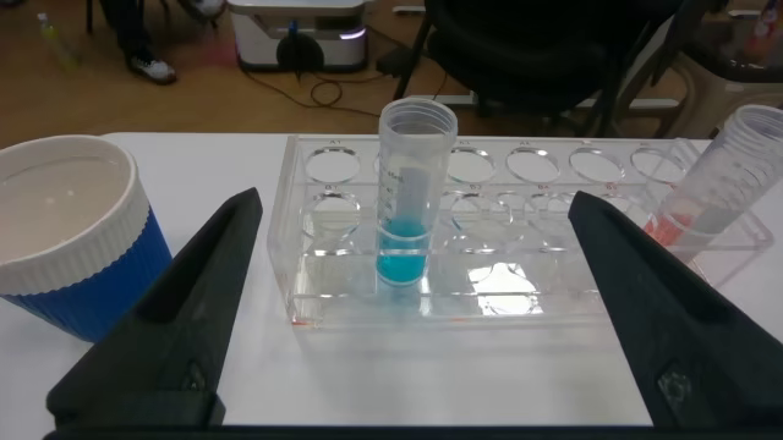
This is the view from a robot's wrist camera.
[request] How much is the width of the tube (cm)? Round it.
[reply] About 3 centimeters, judging by the image.
[request] Find the depth of the tube. Give it in cm. Round it.
[reply] Looks like 17 centimeters.
